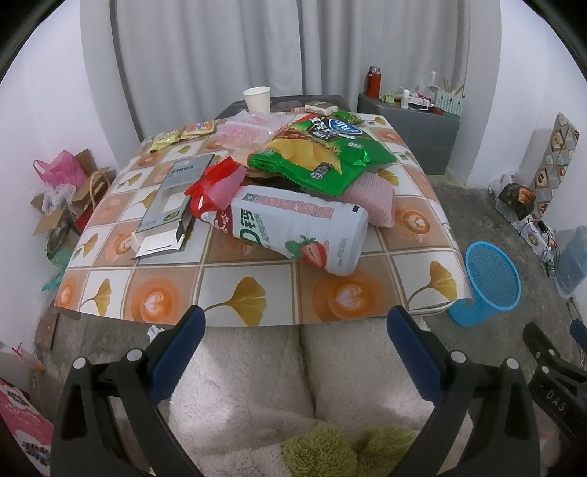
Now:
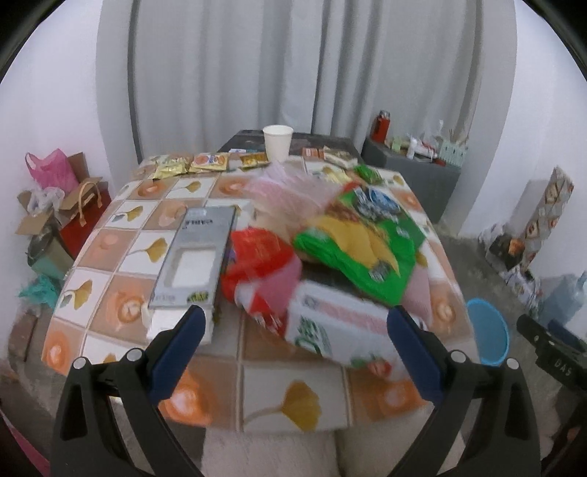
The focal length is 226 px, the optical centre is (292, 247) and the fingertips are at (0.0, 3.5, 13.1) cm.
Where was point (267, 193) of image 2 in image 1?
[230, 132]
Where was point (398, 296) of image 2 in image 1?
[337, 189]
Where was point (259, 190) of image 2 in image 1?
[225, 132]
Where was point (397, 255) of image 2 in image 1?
[344, 161]
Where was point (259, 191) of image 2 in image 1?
[224, 133]
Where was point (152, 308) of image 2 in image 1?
[138, 233]
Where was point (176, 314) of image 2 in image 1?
[158, 236]
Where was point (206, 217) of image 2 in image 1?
[188, 164]
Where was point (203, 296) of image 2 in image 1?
[175, 214]
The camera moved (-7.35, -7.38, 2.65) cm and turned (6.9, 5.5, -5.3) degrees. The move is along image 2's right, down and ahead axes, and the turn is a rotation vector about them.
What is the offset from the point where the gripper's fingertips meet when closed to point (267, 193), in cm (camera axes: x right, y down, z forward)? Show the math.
Same point in image 1: (230, 132)
Lens distortion: too large to triangulate
Estimated depth ≈ 26.8 cm
Right of the camera ≈ -3.0 cm
Down from the camera ≈ -6.6 cm
From the fingertips = (right, down, depth) - fingertips = (-3.0, -6.6, 26.8) - (0.0, 3.5, 13.1) = (-3.0, -10.1, 13.7) cm
Between the fingers? no
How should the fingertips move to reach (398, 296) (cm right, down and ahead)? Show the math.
Same point in image 1: (337, 189)
Lens distortion: too large to triangulate
Estimated depth ≈ 19.6 cm
Right of the camera ≈ 10.1 cm
Down from the camera ≈ 4.6 cm
From the fingertips = (right, down, depth) - fingertips = (10.1, 4.6, 19.6) - (0.0, 3.5, 13.1) = (10.1, 1.1, 6.5) cm
Between the fingers? no
